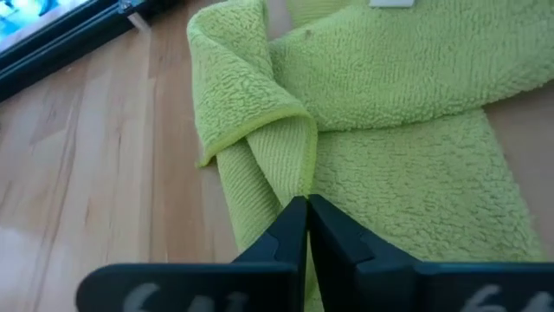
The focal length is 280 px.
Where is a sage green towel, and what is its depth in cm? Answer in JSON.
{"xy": [341, 117], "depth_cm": 13.4}
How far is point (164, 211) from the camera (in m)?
0.159
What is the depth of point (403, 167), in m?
0.121
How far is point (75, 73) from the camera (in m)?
0.293
